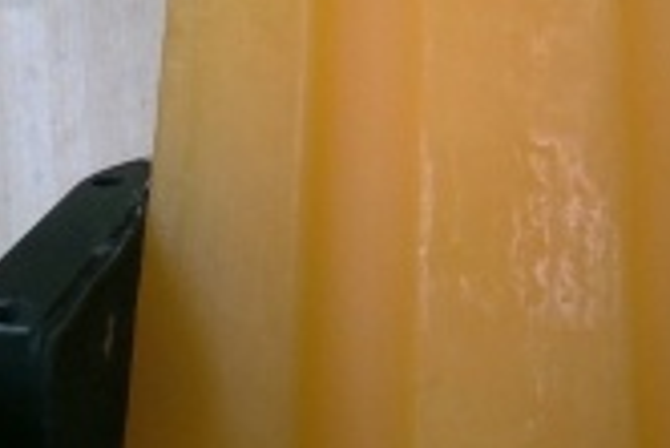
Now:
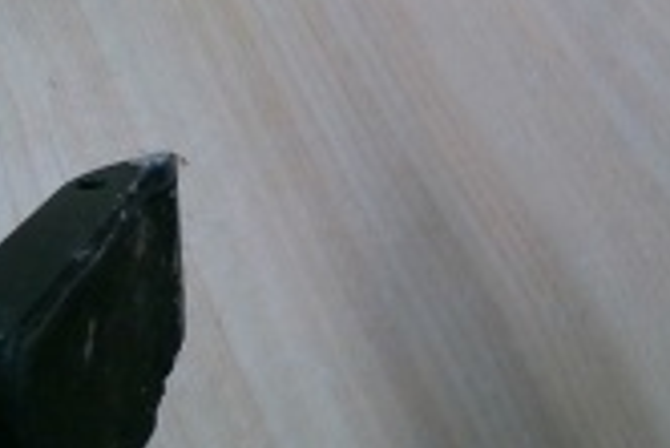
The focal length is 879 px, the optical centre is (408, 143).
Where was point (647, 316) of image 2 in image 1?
out of view
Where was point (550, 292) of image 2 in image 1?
out of view
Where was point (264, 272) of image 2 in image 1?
out of view
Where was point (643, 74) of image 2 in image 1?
out of view
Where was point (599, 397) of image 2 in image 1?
out of view
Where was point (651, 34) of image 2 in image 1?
out of view
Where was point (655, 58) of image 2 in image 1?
out of view
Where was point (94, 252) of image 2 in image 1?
on the gripper
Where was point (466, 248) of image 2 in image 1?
out of view
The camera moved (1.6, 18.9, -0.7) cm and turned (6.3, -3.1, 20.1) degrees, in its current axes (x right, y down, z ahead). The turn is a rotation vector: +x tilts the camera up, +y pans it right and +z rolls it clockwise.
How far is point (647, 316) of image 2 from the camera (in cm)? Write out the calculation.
Same point in image 1: out of view, so can't triangulate
Estimated depth: about 15.0 cm
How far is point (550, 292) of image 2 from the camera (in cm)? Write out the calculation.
Same point in image 1: out of view, so can't triangulate
Estimated depth: about 15.4 cm
